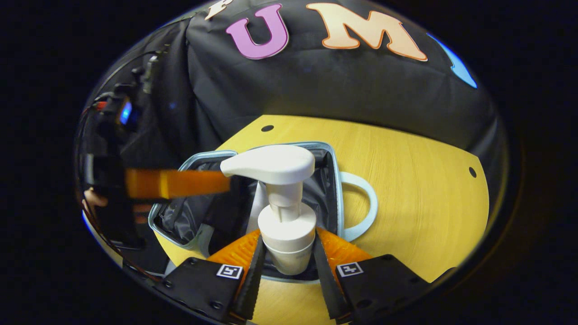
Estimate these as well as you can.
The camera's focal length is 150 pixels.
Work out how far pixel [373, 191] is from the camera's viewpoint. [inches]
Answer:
9.6 in
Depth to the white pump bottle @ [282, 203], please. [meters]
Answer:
0.085 m
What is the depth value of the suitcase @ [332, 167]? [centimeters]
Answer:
29.5 cm
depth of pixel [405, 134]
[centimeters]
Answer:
40.9 cm
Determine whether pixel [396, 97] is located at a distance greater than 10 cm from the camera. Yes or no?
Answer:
yes
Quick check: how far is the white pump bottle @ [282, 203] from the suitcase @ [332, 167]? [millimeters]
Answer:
232 mm
